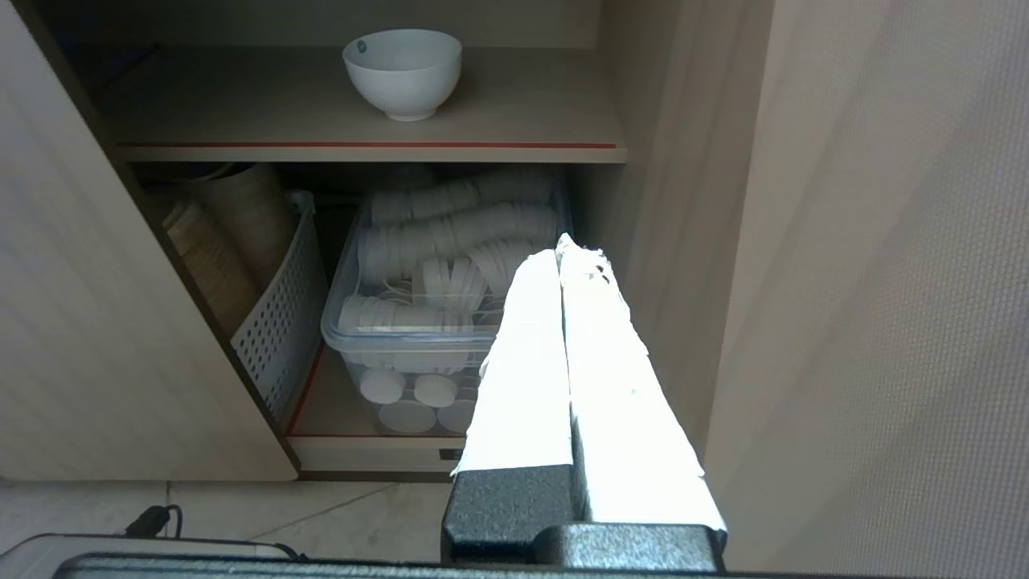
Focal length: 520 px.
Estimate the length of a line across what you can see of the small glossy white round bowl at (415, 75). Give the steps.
True span ≈ 10.2 cm
Edges: (349, 75), (459, 75)
Span in the image = 459 − 349 = 110 px
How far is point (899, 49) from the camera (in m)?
0.161
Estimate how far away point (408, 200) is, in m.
0.752
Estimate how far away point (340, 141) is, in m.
0.492
